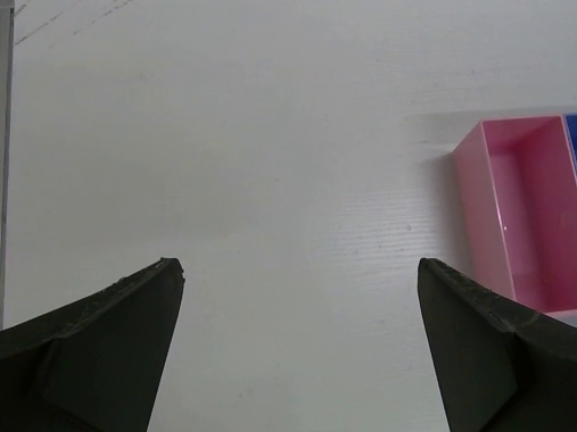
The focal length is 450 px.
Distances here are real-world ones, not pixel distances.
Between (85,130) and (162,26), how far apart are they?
0.436 feet

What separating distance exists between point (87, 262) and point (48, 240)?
4.2 cm

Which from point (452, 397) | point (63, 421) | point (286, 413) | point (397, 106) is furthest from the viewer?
point (397, 106)

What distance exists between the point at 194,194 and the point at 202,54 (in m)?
0.150

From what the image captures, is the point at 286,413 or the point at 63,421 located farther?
the point at 286,413

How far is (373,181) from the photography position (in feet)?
1.396

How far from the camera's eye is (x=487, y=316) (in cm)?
8.9

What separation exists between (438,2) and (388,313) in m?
0.336

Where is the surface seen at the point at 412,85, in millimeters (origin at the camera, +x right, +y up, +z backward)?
(127, 133, -449)

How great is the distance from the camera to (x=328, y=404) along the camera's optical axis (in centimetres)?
37.8

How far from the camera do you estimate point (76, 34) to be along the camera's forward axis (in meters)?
0.464

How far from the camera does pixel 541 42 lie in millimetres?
461

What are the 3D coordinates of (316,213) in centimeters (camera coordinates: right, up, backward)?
(2.7, 0.3, -41.8)

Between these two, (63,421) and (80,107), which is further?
(80,107)

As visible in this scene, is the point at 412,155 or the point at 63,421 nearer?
the point at 63,421

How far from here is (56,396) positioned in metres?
0.081

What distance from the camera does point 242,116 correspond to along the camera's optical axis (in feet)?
1.450

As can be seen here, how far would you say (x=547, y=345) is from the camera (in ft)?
0.236

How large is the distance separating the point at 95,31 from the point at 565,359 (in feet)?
1.686

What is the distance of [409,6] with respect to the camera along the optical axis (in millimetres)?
472

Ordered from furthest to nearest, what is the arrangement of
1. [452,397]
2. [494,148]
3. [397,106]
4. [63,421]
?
[397,106] → [494,148] → [452,397] → [63,421]

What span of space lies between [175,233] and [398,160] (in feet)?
0.731

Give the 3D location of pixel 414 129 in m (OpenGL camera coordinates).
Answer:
(0.126, 0.087, -0.438)
